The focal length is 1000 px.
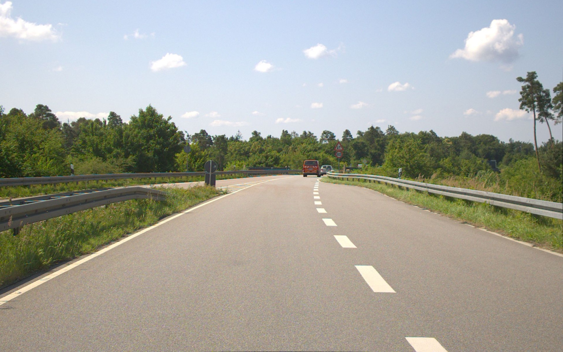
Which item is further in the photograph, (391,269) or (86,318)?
(391,269)

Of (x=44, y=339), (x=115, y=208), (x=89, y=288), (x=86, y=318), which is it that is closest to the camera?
(x=44, y=339)

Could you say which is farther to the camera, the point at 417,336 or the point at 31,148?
the point at 31,148

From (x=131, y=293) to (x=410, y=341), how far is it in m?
4.07

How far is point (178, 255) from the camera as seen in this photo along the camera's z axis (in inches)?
620

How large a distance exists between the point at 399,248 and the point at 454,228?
5996 mm

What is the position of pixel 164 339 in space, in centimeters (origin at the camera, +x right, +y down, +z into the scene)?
(-98, 140, 849)

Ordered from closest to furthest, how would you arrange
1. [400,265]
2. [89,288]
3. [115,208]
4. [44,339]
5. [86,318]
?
1. [44,339]
2. [86,318]
3. [89,288]
4. [400,265]
5. [115,208]

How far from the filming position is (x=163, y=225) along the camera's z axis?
75.2 ft

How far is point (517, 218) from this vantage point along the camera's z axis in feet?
74.1

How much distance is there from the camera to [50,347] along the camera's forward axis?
320 inches

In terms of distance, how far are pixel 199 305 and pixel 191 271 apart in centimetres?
330

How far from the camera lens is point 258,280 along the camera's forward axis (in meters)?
12.7

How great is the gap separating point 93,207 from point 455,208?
14001 millimetres

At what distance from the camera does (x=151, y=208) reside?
2396cm

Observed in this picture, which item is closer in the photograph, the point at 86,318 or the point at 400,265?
the point at 86,318

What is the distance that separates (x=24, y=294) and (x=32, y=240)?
3700mm

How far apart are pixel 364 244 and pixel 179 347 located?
10382 mm

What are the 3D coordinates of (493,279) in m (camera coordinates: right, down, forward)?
(2.84, 1.40, 13.32)

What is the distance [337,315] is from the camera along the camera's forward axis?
9.87 m

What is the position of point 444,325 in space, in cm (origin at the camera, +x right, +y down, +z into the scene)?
(156, 144, 952)

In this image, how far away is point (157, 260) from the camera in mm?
15148

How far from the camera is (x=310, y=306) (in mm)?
10482
